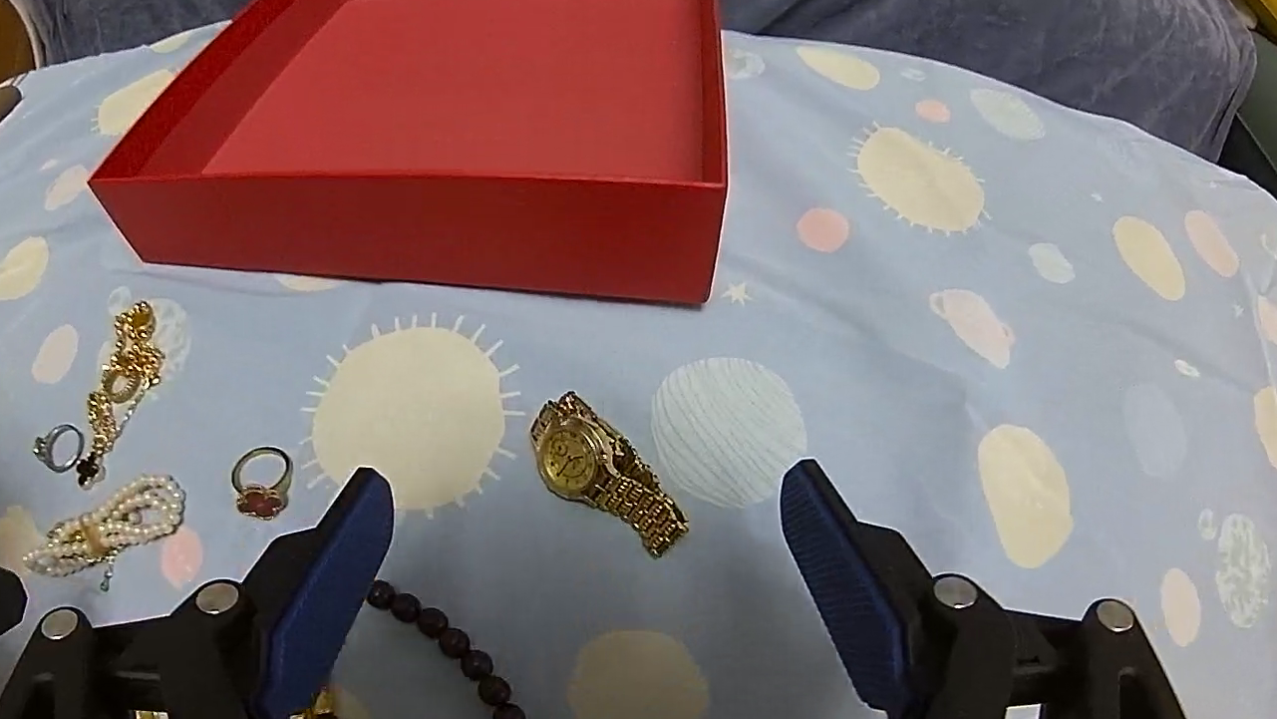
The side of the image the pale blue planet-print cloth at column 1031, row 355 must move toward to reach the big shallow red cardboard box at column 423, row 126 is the left.
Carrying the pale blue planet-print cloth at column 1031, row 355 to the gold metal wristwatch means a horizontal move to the left in the frame.
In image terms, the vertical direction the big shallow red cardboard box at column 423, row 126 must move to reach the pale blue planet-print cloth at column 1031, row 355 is down.
